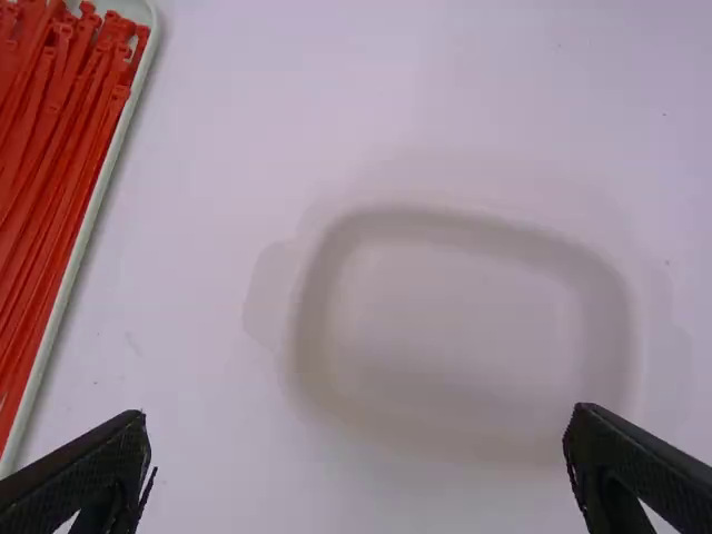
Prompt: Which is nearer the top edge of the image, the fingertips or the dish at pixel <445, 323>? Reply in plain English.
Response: The dish at pixel <445, 323> is nearer the top of the image than the fingertips.

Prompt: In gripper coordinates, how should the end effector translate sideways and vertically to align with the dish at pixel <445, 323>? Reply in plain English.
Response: Aligning the claw with the dish at pixel <445, 323> in the gripper frame takes 5.3 cm right and 7.5 cm down.

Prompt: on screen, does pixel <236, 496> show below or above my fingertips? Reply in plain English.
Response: Pixel <236, 496> appears below the fingertips in the shot.

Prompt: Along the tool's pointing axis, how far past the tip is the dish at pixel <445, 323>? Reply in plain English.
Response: Counting only the direction the gripper points, the dish at pixel <445, 323> is ahead of the jaw tips by 16.1 cm.

